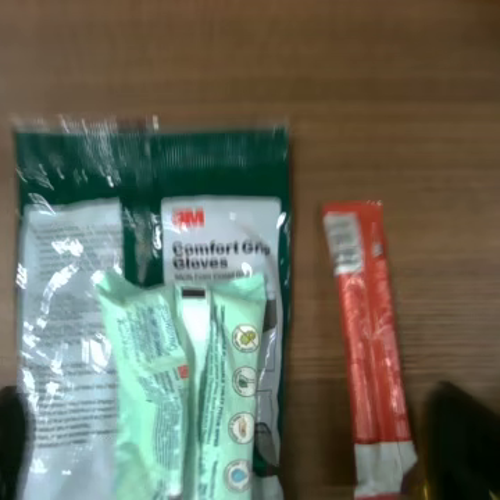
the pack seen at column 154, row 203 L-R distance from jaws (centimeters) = left: 3.6
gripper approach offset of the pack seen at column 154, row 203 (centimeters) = 14.1
